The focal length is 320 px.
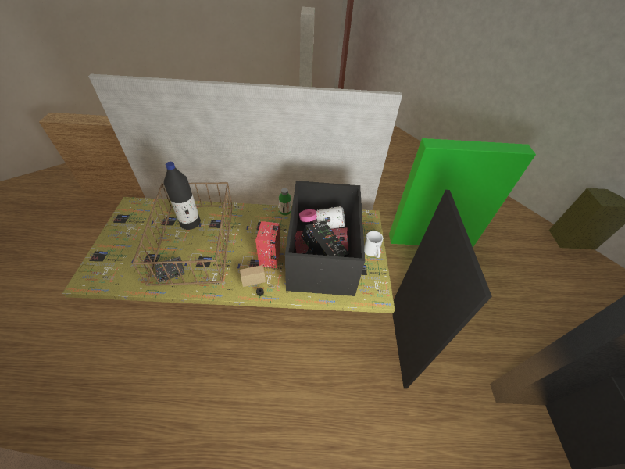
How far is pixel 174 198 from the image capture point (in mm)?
1226

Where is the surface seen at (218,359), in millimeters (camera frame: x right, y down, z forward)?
(-563, 749, 1885)

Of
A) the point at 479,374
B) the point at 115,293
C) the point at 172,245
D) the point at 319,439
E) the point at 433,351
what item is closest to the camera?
the point at 115,293

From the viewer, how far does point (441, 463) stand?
1599 millimetres

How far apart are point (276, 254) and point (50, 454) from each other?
156.6cm

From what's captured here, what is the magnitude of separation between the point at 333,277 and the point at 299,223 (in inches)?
15.62

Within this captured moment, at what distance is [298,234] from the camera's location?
1.269 m

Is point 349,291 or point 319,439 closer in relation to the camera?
point 349,291

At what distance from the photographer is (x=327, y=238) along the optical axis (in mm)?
1155

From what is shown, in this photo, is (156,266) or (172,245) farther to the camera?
(172,245)

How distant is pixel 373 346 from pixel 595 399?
3.533 feet

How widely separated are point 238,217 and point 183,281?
0.387 meters

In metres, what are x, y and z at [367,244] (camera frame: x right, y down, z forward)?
(0.223, 0.040, 1.278)

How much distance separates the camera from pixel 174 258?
48.26 inches

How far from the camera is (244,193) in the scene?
165.4cm

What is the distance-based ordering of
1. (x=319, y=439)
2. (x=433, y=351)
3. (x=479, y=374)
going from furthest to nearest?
1. (x=479, y=374)
2. (x=319, y=439)
3. (x=433, y=351)

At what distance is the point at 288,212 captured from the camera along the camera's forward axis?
4.731 ft

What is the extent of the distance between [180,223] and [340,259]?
74.6 cm

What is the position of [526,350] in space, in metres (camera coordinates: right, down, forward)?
(1.368, 0.740, 2.013)

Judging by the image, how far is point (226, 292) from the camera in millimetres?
1168

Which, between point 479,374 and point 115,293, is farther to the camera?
point 479,374

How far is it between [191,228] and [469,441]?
1.782m

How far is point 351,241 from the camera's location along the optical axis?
1.324 metres
